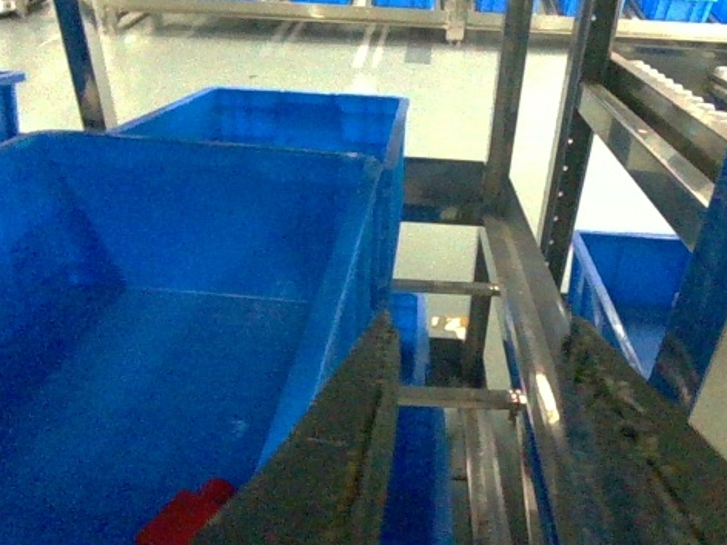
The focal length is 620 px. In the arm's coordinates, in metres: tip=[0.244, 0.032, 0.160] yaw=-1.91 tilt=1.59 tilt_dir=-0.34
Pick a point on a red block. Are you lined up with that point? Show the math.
Red block: at (184, 518)
Going straight down, the gripper lands: below the image
Offset right in the image ≈ -0.145 m
Offset up in the image ≈ 0.145 m
Image right, in the arm's axes = (cos(yaw), sin(yaw)) = (cos(-1.91), sin(-1.91)) = (-0.333, -0.943)
Image up, in the arm's axes = (-sin(yaw), cos(yaw)) = (0.943, -0.333)
Move = offset right · image right + offset up · image up = -0.145 · (-0.333, -0.943) + 0.145 · (0.943, -0.333) = (0.185, 0.088) m
New position = tip + move = (0.244, 0.032) + (0.185, 0.088) = (0.429, 0.120) m
Length of the move = √(0.185² + 0.088²) = 0.205 m
Lined up (within 0.02 m)? 0.205 ≥ 0.02, so no
